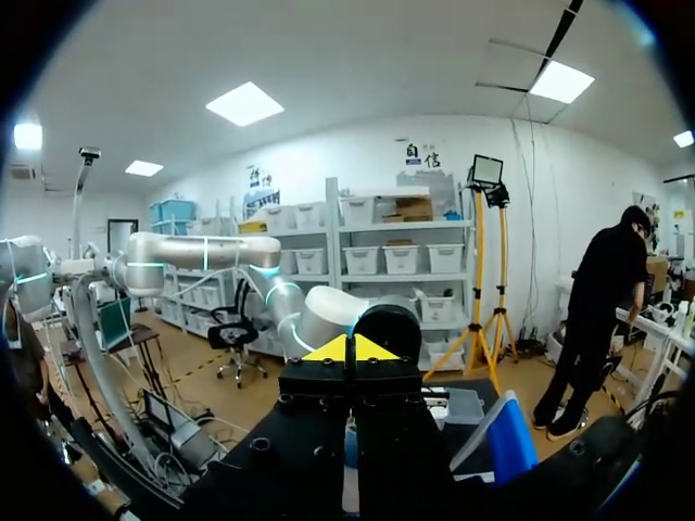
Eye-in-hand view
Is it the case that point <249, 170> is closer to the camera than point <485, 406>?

no

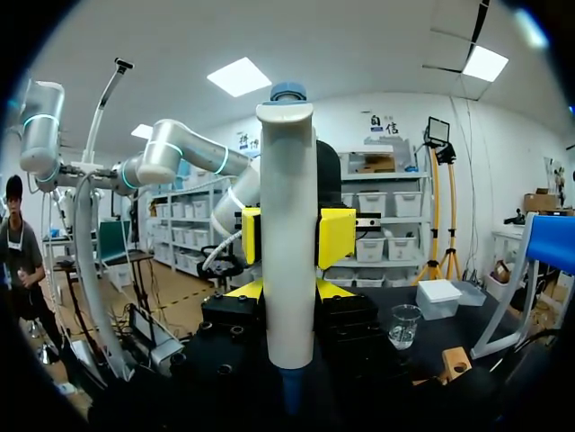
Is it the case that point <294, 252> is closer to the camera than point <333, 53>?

yes

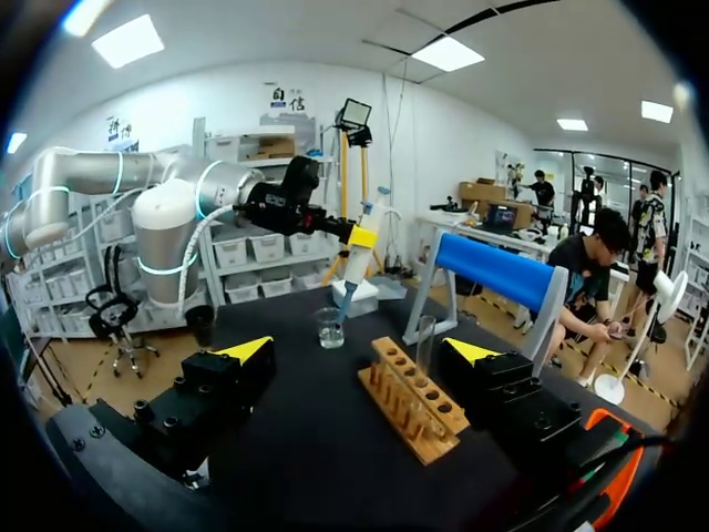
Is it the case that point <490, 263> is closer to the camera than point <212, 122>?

yes

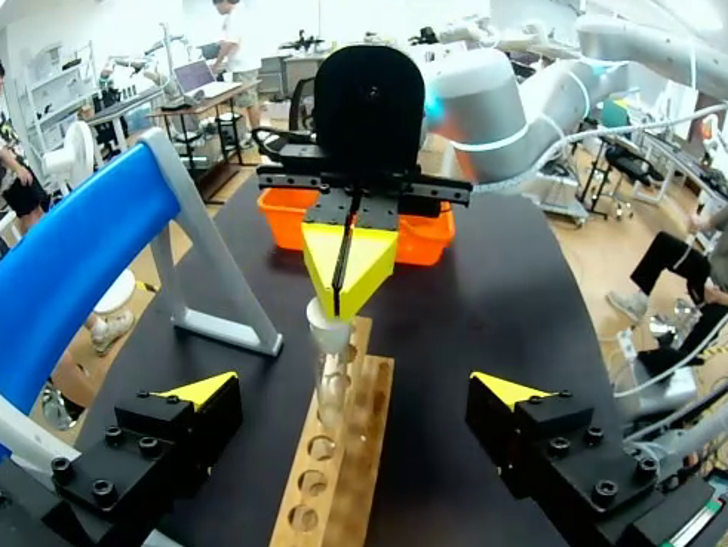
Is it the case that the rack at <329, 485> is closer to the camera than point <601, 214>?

yes

